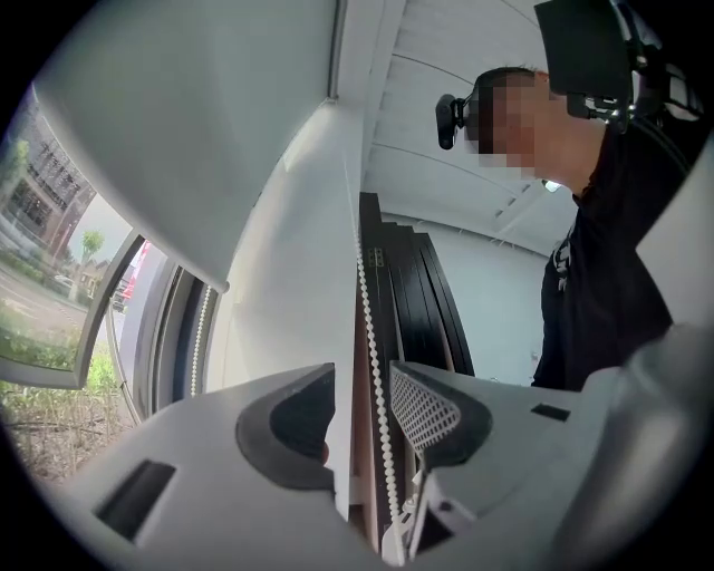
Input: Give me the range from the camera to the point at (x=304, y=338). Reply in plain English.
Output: From where the picture was taken, the point at (x=304, y=338) is about 253mm away.
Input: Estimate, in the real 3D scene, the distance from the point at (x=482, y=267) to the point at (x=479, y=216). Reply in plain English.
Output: The Euclidean distance from the point at (x=482, y=267) to the point at (x=479, y=216) measures 647mm.
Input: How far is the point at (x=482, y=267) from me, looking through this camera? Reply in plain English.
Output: The point at (x=482, y=267) lies at roughly 1778mm from the camera.
